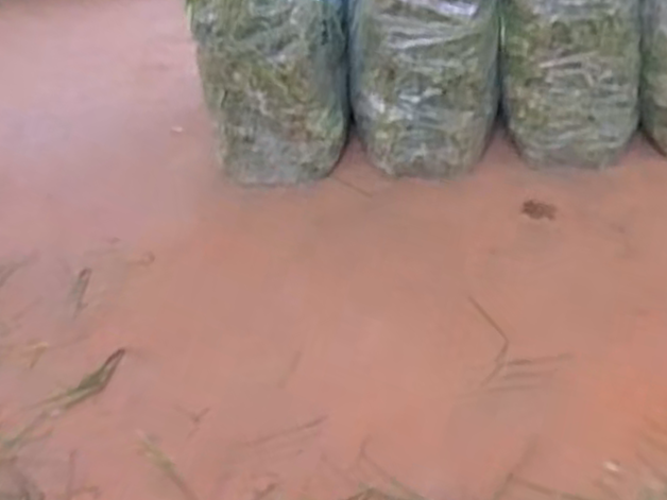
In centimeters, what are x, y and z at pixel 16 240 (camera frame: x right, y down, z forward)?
(-69.3, -2.2, 177.7)

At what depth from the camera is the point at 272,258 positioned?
1.693m

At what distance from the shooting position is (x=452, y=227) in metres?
1.675

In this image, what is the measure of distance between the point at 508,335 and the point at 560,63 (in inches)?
24.74

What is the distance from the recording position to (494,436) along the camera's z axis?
1.219 m

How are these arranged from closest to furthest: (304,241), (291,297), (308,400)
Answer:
(308,400)
(291,297)
(304,241)

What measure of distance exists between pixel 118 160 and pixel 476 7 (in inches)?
39.82

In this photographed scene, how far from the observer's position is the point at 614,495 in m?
1.110

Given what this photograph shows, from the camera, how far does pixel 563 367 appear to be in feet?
4.310

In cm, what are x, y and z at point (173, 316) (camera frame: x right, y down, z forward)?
(-30.1, 12.5, 154.1)

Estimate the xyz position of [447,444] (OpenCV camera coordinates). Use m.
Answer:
(0.169, 0.286, 1.217)

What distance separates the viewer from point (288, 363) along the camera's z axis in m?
1.404

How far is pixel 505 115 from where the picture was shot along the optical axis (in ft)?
5.981

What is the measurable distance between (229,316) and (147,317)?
160mm

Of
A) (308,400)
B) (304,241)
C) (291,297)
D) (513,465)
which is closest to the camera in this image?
(513,465)

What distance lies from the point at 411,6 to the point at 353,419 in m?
0.858

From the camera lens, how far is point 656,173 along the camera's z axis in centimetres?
175.0

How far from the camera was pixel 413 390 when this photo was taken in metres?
1.312

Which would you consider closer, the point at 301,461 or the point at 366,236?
the point at 301,461

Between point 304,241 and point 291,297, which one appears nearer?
point 291,297

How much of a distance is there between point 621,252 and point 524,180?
1.037 ft

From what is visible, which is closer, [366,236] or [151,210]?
[366,236]

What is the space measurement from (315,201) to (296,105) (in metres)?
0.233
